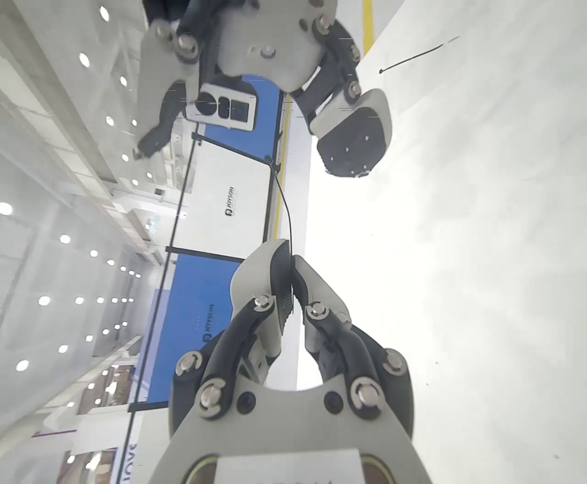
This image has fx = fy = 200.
**Question:** What's the 3D distance the point at x=124, y=284 to the black strip near x=412, y=57?
[A] 655 centimetres
[B] 353 centimetres
**Answer:** [A] 655 centimetres

**Question:** The point at x=418, y=196 — depth?
[A] 27 centimetres
[B] 122 centimetres
[C] 57 centimetres
**Answer:** [A] 27 centimetres

**Question:** how far away is the black strip near x=412, y=57 from the camera in this shot
[A] 18 centimetres
[B] 31 centimetres
**Answer:** [B] 31 centimetres

**Question:** Between the point at x=525, y=259 and the point at x=65, y=46, which is further from where the shot was taken?
[A] the point at x=525, y=259
[B] the point at x=65, y=46
**Answer:** [B] the point at x=65, y=46

**Question:** Please report the distance between the lens and the point at x=124, y=284.
[A] 512 centimetres
[B] 780 centimetres
[C] 336 centimetres
[D] 221 centimetres
**Answer:** [A] 512 centimetres

**Question:** Range to the point at x=79, y=162?
[A] 483 centimetres
[B] 343 centimetres
**Answer:** [B] 343 centimetres

**Question:** Tell me the distance from the viewpoint to the point at x=175, y=348.
[A] 247 centimetres
[B] 144 centimetres
**Answer:** [B] 144 centimetres

**Question:** How far from the camera would you say the point at x=229, y=33 is?
[A] 10 centimetres
[B] 33 centimetres
[C] 18 centimetres
**Answer:** [A] 10 centimetres

